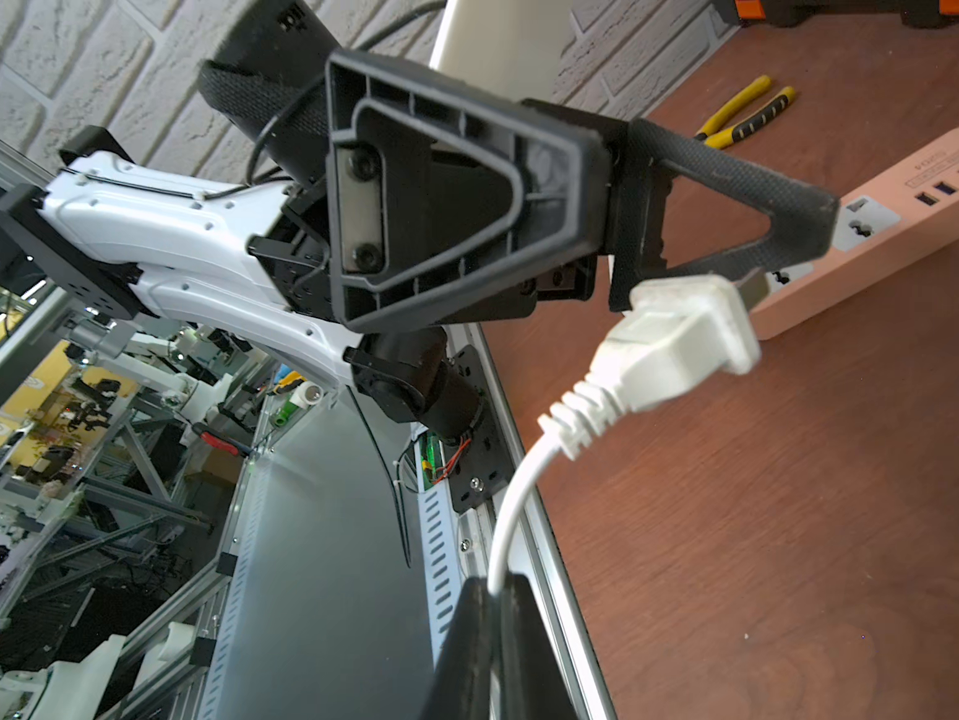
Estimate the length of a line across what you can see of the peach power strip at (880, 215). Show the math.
Real span ≈ 5.8 cm
Edge pixels: (864, 184), (907, 265)
Span in pixels = √((907 − 864)² + (265 − 184)²) = 92 px
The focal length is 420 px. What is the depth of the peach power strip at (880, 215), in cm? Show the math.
Distance = focal length × real span / span in pixels = 420 × 5.8 / 92 = 26.5 cm
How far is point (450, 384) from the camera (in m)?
0.41
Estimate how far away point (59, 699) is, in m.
0.73
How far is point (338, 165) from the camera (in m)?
0.12
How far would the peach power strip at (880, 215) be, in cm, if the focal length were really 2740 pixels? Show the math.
Distance = focal length × real span / span in pixels = 2740 × 5.8 / 92 = 172.7 cm
